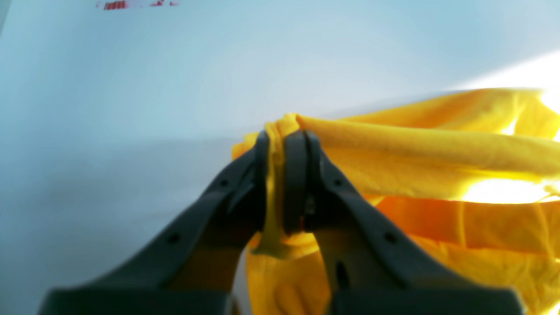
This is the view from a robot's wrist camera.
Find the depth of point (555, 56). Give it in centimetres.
About 17.4 centimetres.
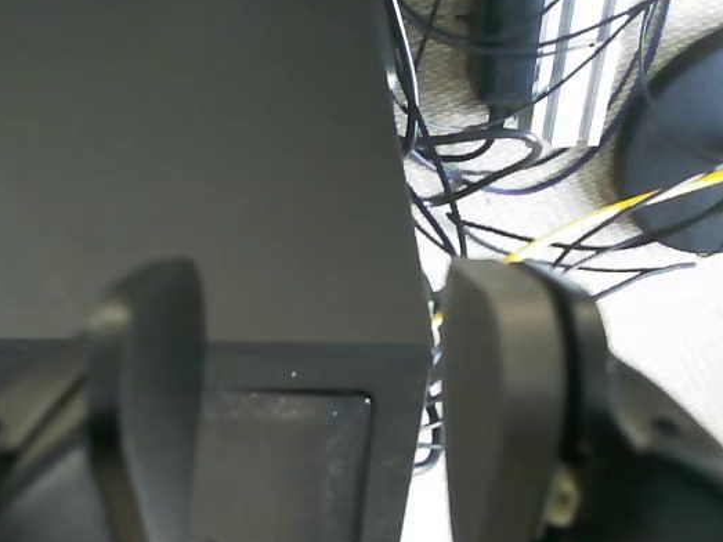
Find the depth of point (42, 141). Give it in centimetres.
About 26.1 centimetres.
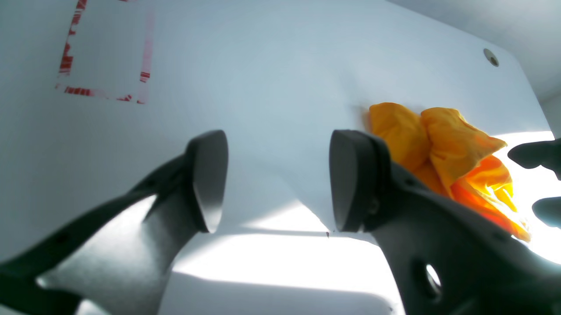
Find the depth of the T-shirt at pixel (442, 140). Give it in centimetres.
About 34.3 centimetres.
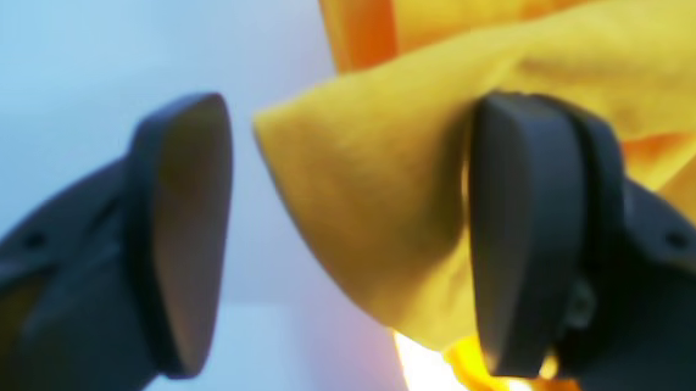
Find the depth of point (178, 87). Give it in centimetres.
About 17.3 centimetres.
